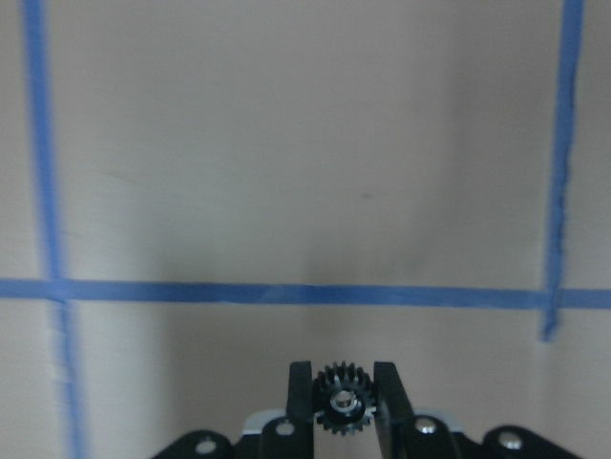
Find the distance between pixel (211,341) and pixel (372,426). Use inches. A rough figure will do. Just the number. 5
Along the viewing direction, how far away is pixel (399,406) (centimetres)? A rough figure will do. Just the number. 12
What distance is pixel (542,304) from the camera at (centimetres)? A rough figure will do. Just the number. 22
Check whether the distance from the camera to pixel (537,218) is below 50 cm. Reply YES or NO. YES
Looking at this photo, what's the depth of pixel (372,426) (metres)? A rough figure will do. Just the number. 0.11
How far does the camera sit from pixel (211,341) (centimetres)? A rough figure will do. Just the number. 22
